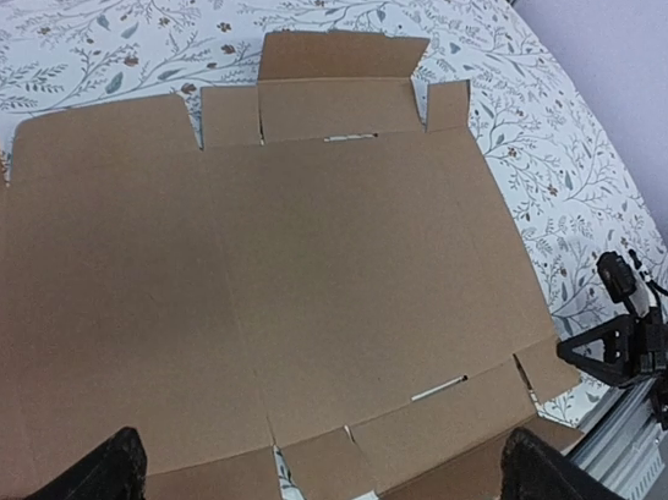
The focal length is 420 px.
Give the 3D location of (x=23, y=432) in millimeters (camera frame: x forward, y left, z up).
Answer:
(225, 224, -134)

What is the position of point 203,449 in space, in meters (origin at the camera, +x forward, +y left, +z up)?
(0.266, 0.093, -0.143)

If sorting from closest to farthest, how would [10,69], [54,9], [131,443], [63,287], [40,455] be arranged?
[131,443], [40,455], [63,287], [10,69], [54,9]

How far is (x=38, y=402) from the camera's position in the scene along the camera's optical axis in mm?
237

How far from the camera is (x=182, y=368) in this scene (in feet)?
0.932

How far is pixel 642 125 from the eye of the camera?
1.965 feet

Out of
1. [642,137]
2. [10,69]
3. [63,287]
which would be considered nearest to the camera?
[63,287]

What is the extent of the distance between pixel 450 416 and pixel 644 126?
65.2cm

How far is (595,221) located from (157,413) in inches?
22.59

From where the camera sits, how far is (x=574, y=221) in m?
0.492

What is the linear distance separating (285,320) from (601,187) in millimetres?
526

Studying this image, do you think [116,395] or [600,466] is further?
[600,466]

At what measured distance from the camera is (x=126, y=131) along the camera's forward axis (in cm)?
33.7

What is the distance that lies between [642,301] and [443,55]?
1.337 feet

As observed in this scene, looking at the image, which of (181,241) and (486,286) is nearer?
(181,241)

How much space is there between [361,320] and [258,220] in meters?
0.120

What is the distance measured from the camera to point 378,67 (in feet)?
1.437

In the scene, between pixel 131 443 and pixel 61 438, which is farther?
pixel 61 438

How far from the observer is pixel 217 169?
0.353 metres

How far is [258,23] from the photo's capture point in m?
0.439

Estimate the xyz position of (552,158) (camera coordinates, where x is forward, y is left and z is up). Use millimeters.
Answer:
(525, -309, 128)

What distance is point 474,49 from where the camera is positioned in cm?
56.5

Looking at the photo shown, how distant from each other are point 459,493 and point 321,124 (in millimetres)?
358
